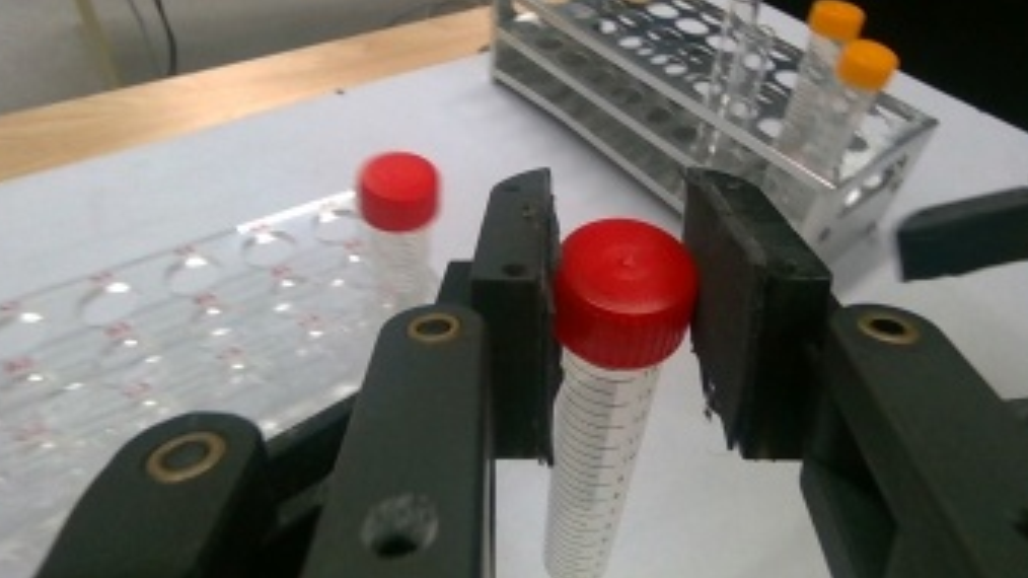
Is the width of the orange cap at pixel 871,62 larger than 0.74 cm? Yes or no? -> Yes.
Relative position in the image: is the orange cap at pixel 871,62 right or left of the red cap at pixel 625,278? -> Right.
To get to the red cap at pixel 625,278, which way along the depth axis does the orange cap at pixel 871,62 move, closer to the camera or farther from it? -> Closer.
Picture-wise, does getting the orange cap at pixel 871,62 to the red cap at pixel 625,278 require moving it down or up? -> Down.
